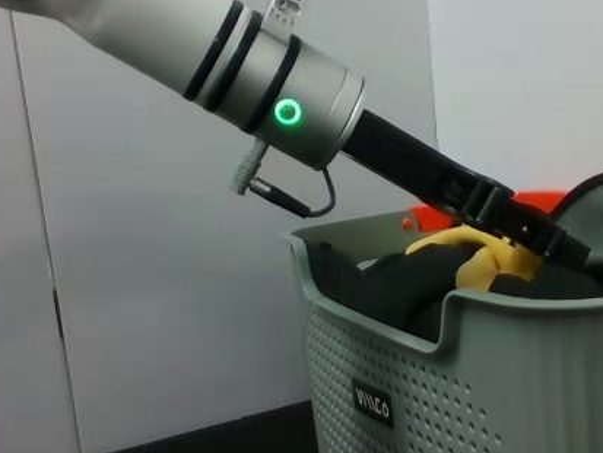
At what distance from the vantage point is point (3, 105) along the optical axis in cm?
72.3

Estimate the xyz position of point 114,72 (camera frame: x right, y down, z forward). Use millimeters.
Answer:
(-158, -130, 755)

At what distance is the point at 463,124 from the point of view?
848 millimetres

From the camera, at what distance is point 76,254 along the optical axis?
29.60 inches

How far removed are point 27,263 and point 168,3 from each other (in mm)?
369

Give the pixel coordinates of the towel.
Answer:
(486, 247)

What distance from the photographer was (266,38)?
447 millimetres

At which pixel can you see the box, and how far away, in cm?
(520, 427), 40.2 cm

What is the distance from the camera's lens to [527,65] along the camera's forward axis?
75.5 cm

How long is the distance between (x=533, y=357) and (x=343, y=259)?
0.238 m

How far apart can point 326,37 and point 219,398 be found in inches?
13.75

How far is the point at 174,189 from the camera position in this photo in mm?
782

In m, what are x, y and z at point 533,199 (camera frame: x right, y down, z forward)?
(0.195, -0.023, 0.737)

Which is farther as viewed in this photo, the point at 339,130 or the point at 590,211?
the point at 590,211

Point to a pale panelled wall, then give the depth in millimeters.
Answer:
(564, 5), 708 millimeters

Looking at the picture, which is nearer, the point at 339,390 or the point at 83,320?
the point at 339,390

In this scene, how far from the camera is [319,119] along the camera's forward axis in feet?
1.489

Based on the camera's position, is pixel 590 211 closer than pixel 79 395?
Yes

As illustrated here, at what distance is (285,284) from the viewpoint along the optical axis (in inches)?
32.67

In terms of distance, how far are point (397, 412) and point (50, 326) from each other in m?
0.359
